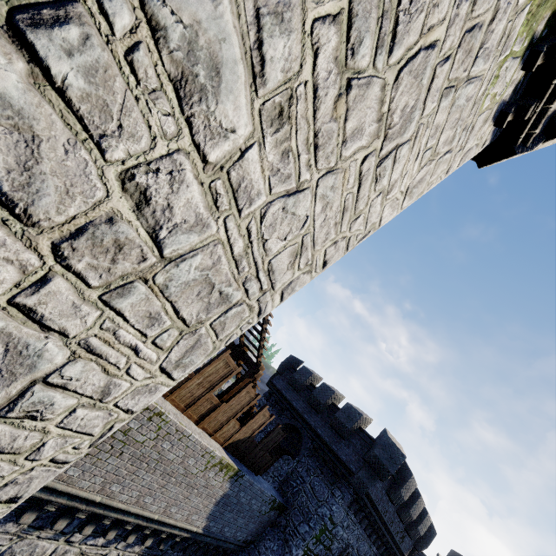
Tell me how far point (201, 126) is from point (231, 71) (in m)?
0.42

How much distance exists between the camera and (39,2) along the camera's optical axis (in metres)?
1.27

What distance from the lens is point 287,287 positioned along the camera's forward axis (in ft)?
14.3

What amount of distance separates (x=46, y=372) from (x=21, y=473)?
1.57 meters

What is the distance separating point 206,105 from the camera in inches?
78.3

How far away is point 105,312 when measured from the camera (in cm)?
248

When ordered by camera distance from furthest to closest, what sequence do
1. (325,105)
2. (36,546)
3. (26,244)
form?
(36,546) > (325,105) > (26,244)

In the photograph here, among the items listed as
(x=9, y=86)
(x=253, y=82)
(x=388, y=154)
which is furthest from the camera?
(x=388, y=154)

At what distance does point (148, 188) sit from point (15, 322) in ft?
4.51

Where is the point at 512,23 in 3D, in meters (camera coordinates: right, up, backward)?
(3.34, 3.63, -3.96)

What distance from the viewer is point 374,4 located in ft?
7.79

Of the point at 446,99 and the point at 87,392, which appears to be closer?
the point at 87,392

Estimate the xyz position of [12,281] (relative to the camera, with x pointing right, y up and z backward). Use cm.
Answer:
(-178, -2, -186)

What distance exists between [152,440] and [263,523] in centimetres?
1116

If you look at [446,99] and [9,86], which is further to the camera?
[446,99]

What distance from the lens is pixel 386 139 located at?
3.68 m

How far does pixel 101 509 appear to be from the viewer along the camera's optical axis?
7.45 m

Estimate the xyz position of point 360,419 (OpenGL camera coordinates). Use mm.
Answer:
(5069, -8625, -16984)

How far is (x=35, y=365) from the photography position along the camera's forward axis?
92.3 inches

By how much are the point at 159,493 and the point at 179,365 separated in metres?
7.50

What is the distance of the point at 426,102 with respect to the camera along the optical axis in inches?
148

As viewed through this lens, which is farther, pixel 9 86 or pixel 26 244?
pixel 26 244

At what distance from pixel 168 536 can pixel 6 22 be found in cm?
1446
